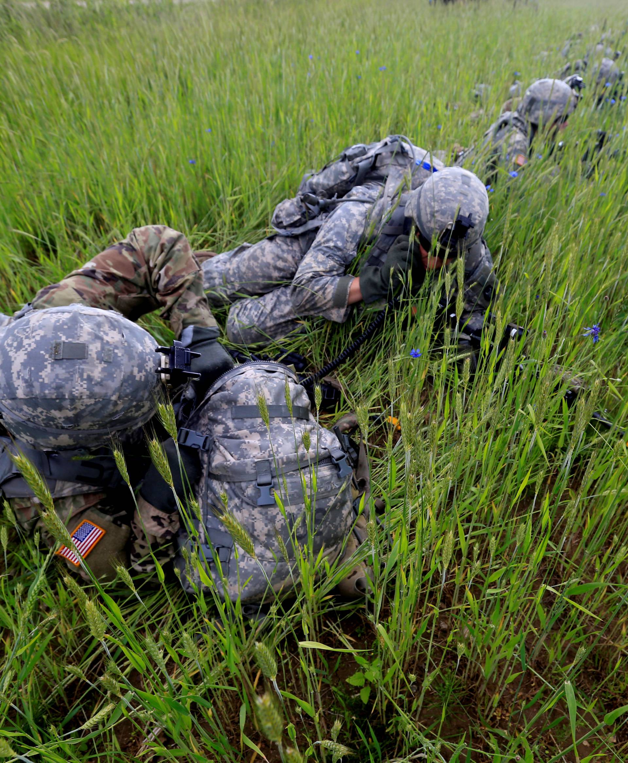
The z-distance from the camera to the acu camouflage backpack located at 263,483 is 91 cm.
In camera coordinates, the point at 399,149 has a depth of 154 cm.
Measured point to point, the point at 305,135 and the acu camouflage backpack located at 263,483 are 130 cm apart.
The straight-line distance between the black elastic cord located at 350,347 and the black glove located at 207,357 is 36 cm.
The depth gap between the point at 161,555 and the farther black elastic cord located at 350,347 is 29 cm.
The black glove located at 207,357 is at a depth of 109 cm.
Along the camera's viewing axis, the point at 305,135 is 179 cm out.
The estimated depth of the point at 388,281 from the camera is 128 cm.
